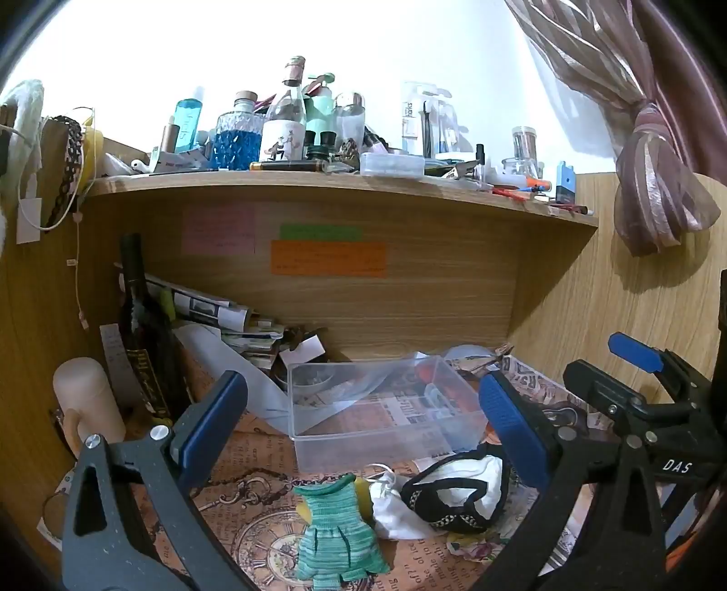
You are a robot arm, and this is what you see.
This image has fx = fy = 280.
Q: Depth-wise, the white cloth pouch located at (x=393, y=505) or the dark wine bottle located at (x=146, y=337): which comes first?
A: the white cloth pouch
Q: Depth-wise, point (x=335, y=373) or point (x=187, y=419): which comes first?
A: point (x=187, y=419)
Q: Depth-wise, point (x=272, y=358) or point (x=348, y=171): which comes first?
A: point (x=348, y=171)
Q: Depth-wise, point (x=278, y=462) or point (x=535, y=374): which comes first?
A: point (x=278, y=462)
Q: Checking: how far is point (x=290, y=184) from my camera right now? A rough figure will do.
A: 251 mm
